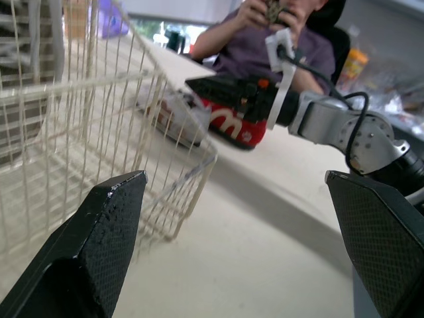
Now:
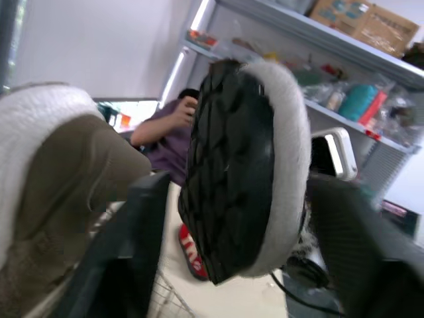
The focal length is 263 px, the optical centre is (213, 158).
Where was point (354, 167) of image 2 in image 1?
out of view
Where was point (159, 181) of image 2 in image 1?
on the gripper
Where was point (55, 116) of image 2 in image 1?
out of view
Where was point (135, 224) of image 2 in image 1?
on the gripper
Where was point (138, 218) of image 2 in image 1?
on the gripper
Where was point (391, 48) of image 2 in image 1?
out of view
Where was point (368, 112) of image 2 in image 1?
out of view
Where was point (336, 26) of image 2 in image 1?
out of view
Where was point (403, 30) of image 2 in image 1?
out of view
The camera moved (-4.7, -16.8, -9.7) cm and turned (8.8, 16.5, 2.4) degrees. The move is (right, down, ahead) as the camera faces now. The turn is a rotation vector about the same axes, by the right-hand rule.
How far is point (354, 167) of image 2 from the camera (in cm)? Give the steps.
In image 1: out of view, so can't triangulate
Estimated depth ≈ 21.3 cm
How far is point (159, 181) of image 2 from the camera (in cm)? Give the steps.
In image 1: it moves with the camera, so can't triangulate
Estimated depth ≈ 9.5 cm
